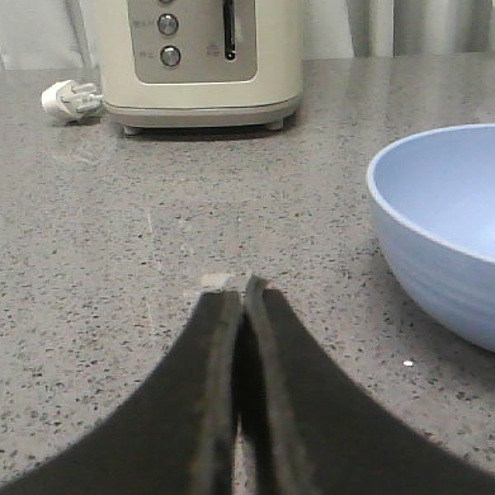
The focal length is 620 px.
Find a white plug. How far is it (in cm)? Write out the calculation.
Position in the image: (70, 100)
Opposite edges: (62, 81), (80, 119)
Apparent size = √((80 − 62)² + (119 − 81)²) = 42 px
Real size ≈ 3.2 cm
Depth = focal length × real size / apparent size = 620 × 3.2 / 42 = 47.2 cm
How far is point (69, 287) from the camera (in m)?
0.28
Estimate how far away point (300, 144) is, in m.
0.43
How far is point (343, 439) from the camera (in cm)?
6.9
